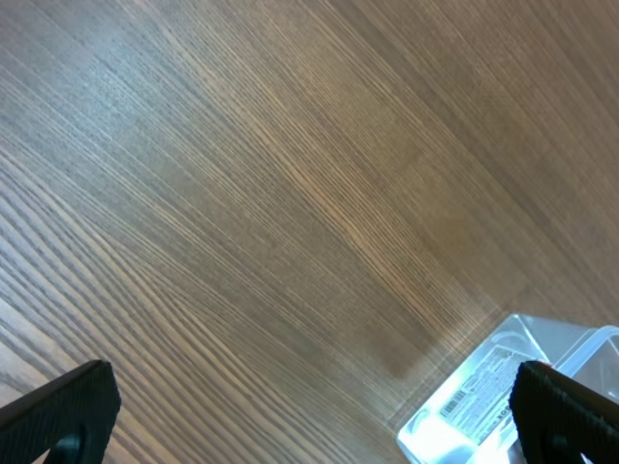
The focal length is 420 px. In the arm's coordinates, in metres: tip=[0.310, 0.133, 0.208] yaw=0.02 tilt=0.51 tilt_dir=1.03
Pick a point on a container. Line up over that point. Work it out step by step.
Container: pixel (459, 431)
Going straight down, the gripper lands at: (230, 269)
Gap right in the picture: about 0.159 m
Gap up in the picture: about -0.116 m
Picture right, in the arm's axes = (cos(yaw), sin(yaw)) = (cos(0.02), sin(0.02)) = (1.000, 0.020)
Picture up, in the arm's axes = (-sin(yaw), cos(yaw)) = (-0.020, 1.000)
Move = gap right * picture right + gap up * picture up = 0.159 * (1.000, 0.020) + (-0.116) * (-0.020, 1.000) = (0.161, -0.113) m
New position = tip + move = (0.310, 0.133) + (0.161, -0.113) = (0.471, 0.020) m
Length of the move = sqrt(0.161^2 + (-0.113)^2) = 0.197 m
Lined up before moving (within 0.02 m)? 0.197 >= 0.02, so no
